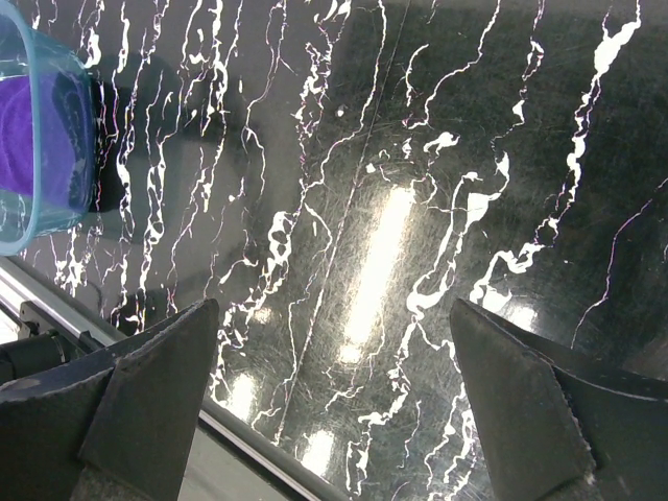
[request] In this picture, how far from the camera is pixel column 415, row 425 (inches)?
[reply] 11.8
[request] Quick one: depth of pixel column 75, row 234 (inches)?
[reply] 19.4
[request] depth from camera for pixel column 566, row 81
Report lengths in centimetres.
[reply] 23.2
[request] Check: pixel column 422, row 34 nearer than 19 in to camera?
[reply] yes
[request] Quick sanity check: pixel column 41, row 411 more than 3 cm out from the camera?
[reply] yes
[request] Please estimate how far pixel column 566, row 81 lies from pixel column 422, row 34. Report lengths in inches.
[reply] 3.8
